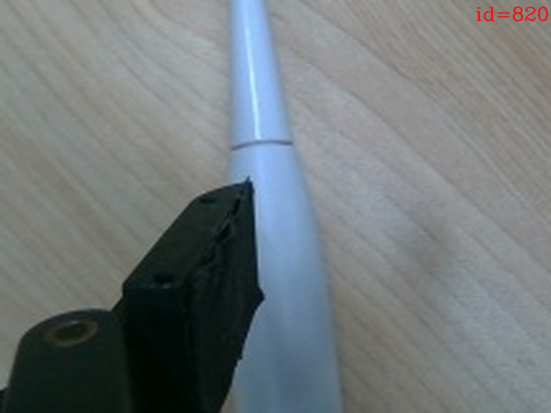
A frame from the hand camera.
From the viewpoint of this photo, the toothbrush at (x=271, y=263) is 5.0 inches away.
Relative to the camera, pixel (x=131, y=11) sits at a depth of 6.2 inches.
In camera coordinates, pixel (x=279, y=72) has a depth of 6.0 inches.
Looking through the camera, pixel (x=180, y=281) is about 2.8 inches away.
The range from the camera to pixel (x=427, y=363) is 5.7 inches.
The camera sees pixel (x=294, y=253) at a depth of 5.4 inches.
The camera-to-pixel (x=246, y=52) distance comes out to 5.9 inches.
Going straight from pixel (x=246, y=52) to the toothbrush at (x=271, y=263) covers 2.3 inches.
